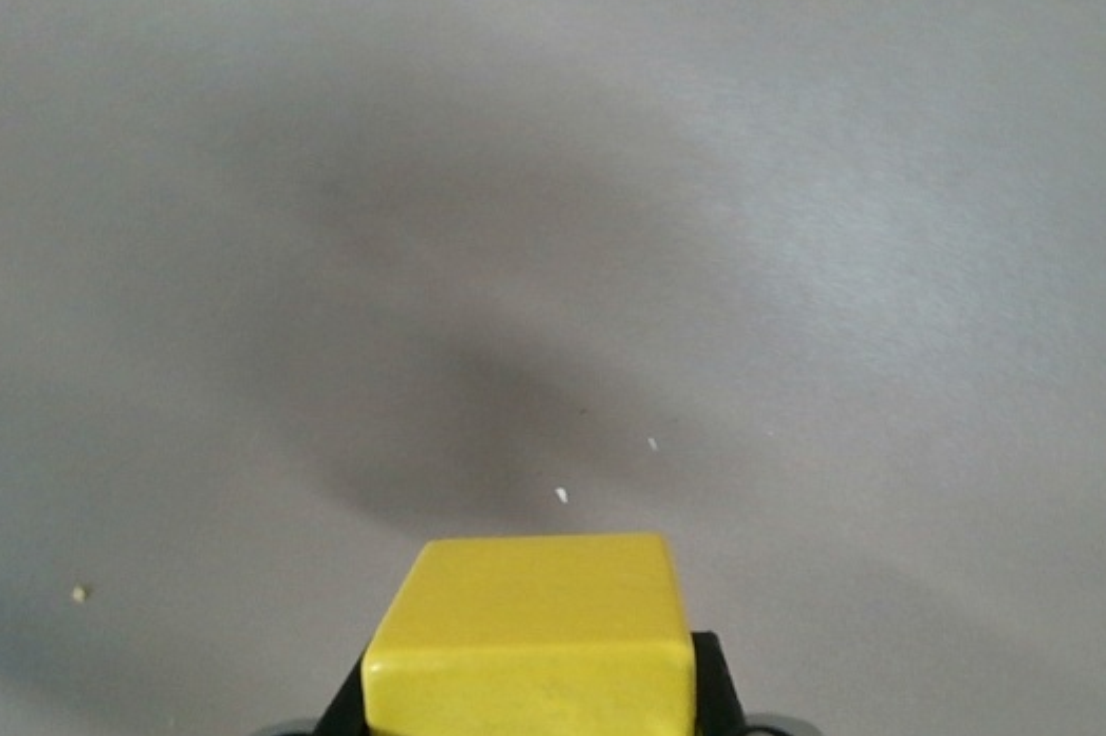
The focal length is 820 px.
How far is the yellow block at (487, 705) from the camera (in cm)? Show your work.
True span ≈ 5.0 cm
Endpoints: (366, 705), (693, 705)
Span in pixels = 693 - 366 = 327 px
Distance from the camera = focal length * true span / span in pixels = 820 * 5.0 / 327 = 12.5 cm
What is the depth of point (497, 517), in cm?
26.4
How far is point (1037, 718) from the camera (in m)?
0.267
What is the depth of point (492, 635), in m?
0.131
